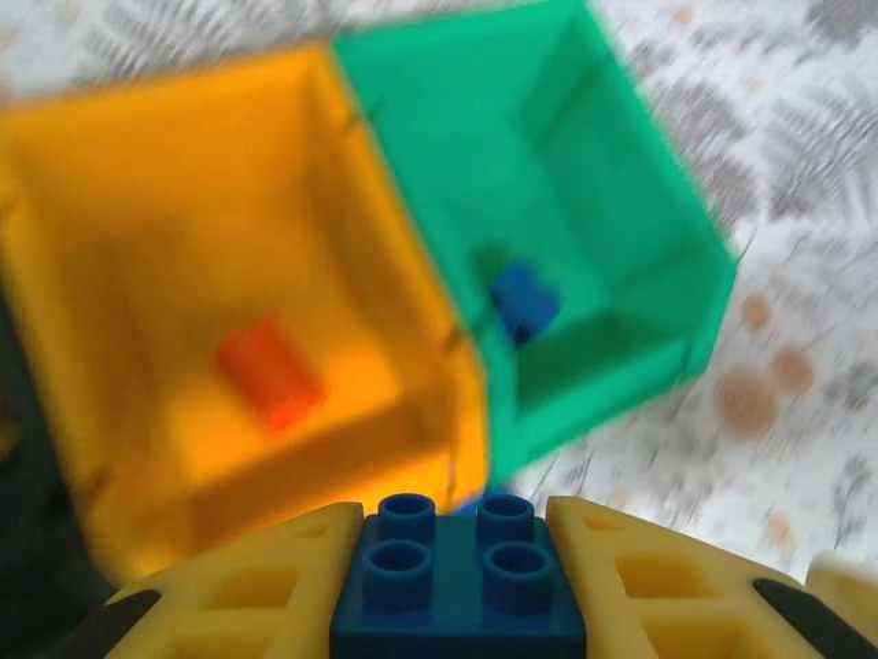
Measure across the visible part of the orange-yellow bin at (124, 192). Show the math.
True size ≈ 12.2 cm
Opposite edges: (29, 355), (427, 263)
Size in pixels = √((427 - 29)² + (355 - 263)²) = 408 px
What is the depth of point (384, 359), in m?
0.25
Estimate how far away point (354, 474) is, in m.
0.23
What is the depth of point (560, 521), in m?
0.08
